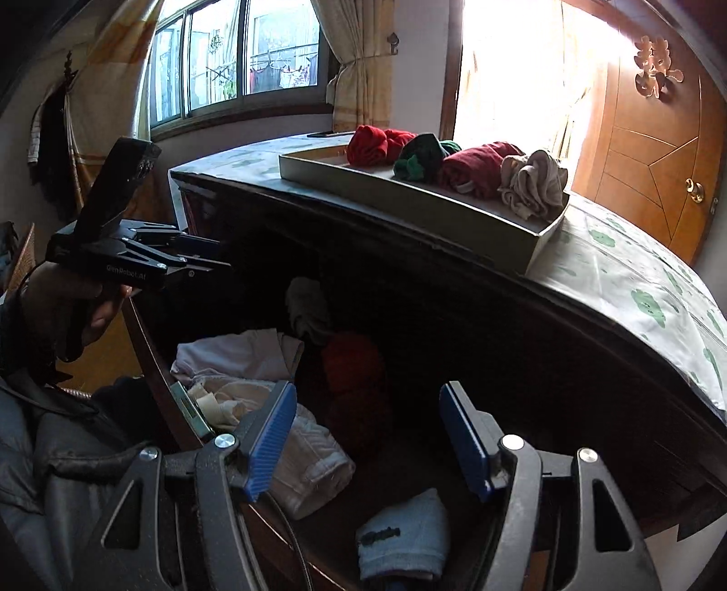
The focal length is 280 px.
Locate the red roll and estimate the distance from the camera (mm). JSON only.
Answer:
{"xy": [355, 364], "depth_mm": 259}

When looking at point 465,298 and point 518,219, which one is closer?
point 465,298

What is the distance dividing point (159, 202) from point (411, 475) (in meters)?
2.391

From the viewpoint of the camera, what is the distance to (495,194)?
28.4 cm

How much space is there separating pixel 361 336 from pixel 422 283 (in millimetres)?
91

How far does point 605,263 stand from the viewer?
20.8 cm

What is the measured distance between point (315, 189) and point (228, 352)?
0.635 feet

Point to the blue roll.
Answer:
(405, 537)

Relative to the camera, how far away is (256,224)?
0.333 metres

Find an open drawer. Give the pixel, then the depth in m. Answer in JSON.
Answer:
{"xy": [155, 359], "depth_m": 0.198}

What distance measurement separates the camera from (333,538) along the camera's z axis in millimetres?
159

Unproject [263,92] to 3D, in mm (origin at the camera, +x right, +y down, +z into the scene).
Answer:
(-578, -1218, 1093)

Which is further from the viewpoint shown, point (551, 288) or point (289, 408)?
point (551, 288)

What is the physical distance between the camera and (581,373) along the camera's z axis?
0.523 ft

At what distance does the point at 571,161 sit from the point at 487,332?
9.788 feet

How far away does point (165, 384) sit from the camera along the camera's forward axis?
18.1 cm

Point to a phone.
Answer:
[325,134]

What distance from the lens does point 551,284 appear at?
6.39 inches

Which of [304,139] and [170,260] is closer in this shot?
[170,260]

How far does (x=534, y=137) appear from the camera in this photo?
193.9 cm

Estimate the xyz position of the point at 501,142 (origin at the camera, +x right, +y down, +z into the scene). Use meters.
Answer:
(0.183, -0.237, 0.299)
